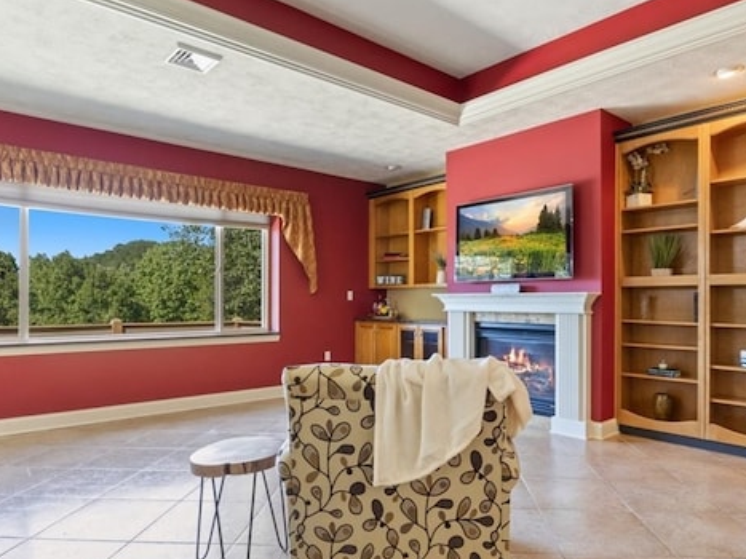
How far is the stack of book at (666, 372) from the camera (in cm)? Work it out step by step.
Endpoints: (648, 371), (681, 373)
Physical size ≈ 27.7 cm
Apparent size = sqrt((681 - 648)^2 + (373 - 371)^2) = 33 px
Focal length ≈ 490 px
Distance from the camera = focal length * physical size / apparent size = 490 * 27.7 / 33 = 411.3 cm
